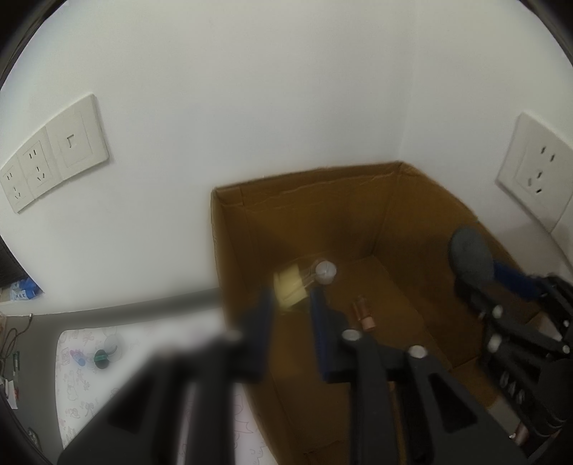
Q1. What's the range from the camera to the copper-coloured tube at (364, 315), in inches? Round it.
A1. 13 in

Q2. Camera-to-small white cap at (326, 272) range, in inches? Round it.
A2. 15 in

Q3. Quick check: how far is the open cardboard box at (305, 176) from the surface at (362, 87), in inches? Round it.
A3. 6 in

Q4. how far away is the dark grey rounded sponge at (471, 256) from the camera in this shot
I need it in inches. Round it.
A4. 5 in

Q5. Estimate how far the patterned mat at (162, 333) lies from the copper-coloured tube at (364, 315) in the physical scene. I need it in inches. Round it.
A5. 14 in

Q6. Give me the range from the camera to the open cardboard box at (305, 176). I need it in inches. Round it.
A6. 10 in

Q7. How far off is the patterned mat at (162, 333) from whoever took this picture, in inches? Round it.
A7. 13 in

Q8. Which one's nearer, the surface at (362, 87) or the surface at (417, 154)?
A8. The surface at (362, 87)

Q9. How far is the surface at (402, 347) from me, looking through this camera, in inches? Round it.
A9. 11 in

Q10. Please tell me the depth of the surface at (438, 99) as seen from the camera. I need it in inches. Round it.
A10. 8 in

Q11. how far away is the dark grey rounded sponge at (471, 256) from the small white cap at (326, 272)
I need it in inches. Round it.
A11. 10 in

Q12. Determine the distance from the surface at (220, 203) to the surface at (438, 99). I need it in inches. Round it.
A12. 12 in

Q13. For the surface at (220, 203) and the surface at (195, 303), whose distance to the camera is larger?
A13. The surface at (195, 303)

